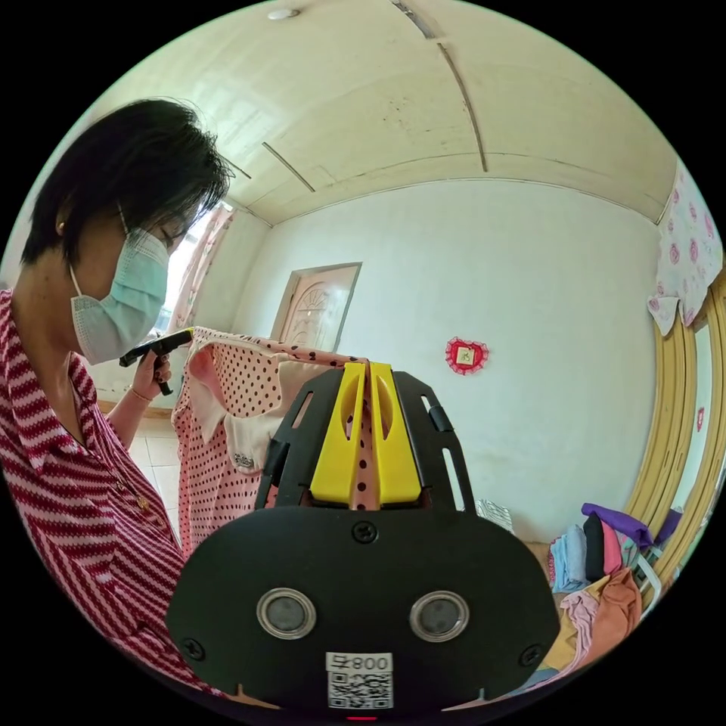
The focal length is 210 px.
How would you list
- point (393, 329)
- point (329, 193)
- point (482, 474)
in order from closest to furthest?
point (482, 474), point (393, 329), point (329, 193)

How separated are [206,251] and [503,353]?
3.43m

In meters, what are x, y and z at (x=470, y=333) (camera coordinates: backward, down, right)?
(-1.324, -0.255, 0.722)

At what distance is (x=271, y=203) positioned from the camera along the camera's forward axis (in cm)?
225.6

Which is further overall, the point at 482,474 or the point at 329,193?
the point at 329,193

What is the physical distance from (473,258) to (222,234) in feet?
10.08

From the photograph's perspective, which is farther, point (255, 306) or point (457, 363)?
point (255, 306)

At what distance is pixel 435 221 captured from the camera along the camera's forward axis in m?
1.57

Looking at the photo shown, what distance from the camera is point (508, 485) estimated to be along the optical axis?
102.8 centimetres

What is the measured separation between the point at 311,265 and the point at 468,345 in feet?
6.11

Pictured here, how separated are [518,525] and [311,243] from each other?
3.32m

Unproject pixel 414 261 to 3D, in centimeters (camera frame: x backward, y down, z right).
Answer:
(-160.8, -91.3, 42.6)

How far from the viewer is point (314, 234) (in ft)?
7.46

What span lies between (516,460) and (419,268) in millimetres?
1569

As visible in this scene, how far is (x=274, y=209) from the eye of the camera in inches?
94.00

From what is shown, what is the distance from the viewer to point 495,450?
111.6 cm

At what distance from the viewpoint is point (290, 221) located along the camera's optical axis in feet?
8.52

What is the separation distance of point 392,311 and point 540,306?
1110 millimetres

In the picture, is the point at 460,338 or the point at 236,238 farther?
the point at 236,238

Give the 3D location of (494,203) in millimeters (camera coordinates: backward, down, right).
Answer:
(-1330, -1511, 1187)

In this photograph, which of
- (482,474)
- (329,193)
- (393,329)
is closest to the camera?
(482,474)

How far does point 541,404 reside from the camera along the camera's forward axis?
1.03m

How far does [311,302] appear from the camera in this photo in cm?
214.4
